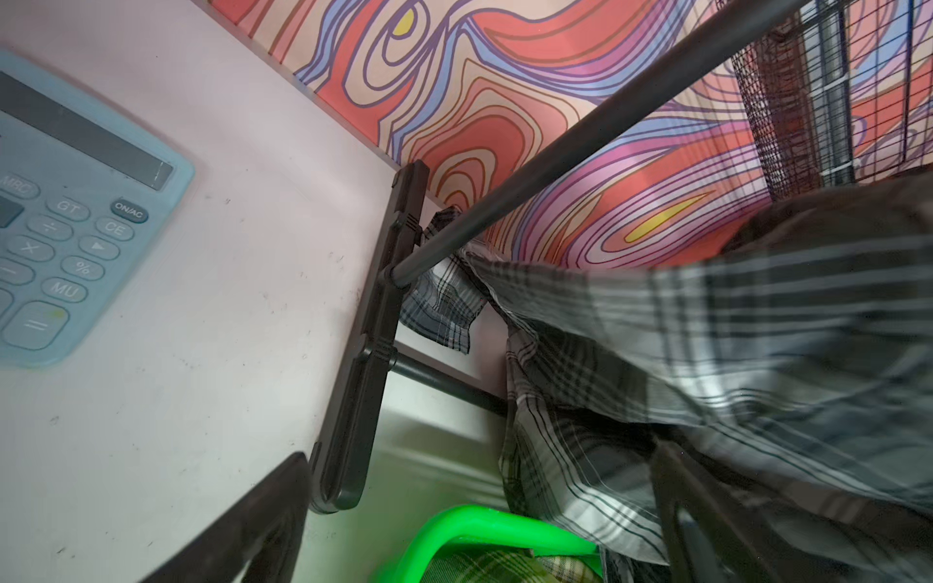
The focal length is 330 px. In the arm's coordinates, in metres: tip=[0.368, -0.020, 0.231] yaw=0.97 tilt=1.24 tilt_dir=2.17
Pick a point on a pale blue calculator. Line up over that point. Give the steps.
Pale blue calculator: pixel (95, 183)
Going straight down, the gripper lands at: (233, 505)
Gap right in the image: about -0.142 m
Gap up in the image: about 0.155 m
Image right, in the arm's axes = (cos(yaw), sin(yaw)) = (cos(0.97), sin(0.97)) = (0.565, 0.825)
Image up, in the arm's axes = (-sin(yaw), cos(yaw)) = (-0.825, 0.565)
Move = gap right * image right + gap up * image up = -0.142 * (0.565, 0.825) + 0.155 * (-0.825, 0.565) = (-0.208, -0.030) m
New position = tip + move = (0.368, -0.020) + (-0.208, -0.030) = (0.160, -0.050) m
Distance to move = sqrt((-0.208)^2 + (-0.030)^2) = 0.210 m
Lined up before moving (within 0.02 m)? 0.210 >= 0.02, so no
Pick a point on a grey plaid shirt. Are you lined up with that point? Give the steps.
Grey plaid shirt: pixel (707, 357)
Going straight down, the gripper lands at: (233, 505)
Gap right in the image: about 0.124 m
Gap up in the image: about 0.056 m
Image right, in the arm's axes = (cos(yaw), sin(yaw)) = (cos(0.97), sin(0.97)) = (0.565, 0.825)
Image up, in the arm's axes = (-sin(yaw), cos(yaw)) = (-0.825, 0.565)
Move = gap right * image right + gap up * image up = 0.124 * (0.565, 0.825) + 0.056 * (-0.825, 0.565) = (0.024, 0.134) m
New position = tip + move = (0.368, -0.020) + (0.024, 0.134) = (0.392, 0.114) m
Distance to move = sqrt(0.024^2 + 0.134^2) = 0.136 m
Lined up (within 0.02 m)? 0.136 >= 0.02, so no
